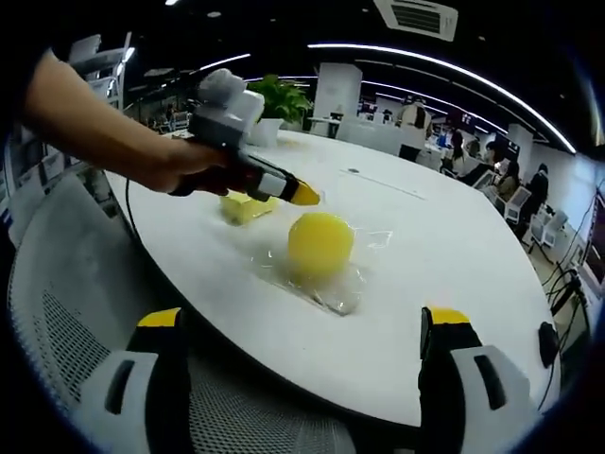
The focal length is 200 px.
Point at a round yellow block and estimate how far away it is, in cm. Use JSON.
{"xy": [319, 238], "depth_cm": 23.1}
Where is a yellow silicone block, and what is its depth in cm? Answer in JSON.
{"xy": [240, 208], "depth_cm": 30.7}
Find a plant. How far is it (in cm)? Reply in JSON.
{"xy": [286, 103], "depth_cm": 71.6}
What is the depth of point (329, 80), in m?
4.353
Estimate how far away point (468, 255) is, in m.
0.304
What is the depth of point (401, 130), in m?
1.059
